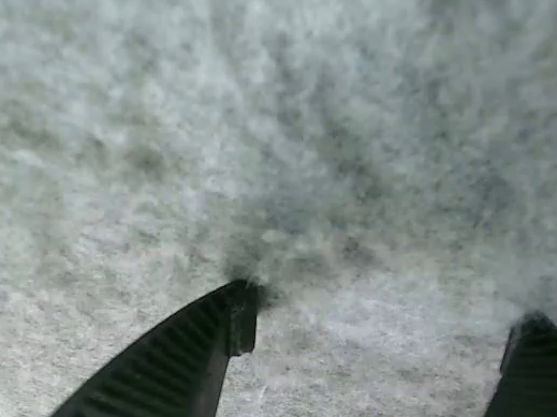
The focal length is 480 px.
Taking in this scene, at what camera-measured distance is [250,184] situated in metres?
0.087

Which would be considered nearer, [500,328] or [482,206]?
[482,206]

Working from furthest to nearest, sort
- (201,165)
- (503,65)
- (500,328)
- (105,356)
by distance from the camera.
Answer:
(105,356) > (500,328) > (201,165) > (503,65)

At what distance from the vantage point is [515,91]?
68 mm

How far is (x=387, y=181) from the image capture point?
0.083 m

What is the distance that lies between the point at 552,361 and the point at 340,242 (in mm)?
48

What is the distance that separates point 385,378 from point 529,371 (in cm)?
4.6

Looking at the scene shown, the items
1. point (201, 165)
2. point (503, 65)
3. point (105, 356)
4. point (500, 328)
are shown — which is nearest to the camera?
point (503, 65)

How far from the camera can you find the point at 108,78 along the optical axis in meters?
0.075

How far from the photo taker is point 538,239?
8.8 cm

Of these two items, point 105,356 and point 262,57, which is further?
point 105,356

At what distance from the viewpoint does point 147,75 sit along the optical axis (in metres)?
0.074

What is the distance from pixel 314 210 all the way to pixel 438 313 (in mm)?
41

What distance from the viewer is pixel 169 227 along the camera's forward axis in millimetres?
99

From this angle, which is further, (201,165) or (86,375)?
(86,375)

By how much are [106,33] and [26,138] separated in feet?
0.095

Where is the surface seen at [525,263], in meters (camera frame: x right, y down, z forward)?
(0.047, 0.011, 0.093)

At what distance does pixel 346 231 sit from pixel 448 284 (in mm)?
26

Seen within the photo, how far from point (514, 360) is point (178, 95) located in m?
0.083

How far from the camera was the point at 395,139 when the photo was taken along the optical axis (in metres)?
0.076

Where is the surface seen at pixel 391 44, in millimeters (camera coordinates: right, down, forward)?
(15, -22, 66)

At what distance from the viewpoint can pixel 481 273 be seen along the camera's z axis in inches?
3.80

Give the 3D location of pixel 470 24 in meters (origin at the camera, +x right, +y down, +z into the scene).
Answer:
(0.025, -0.024, 0.062)
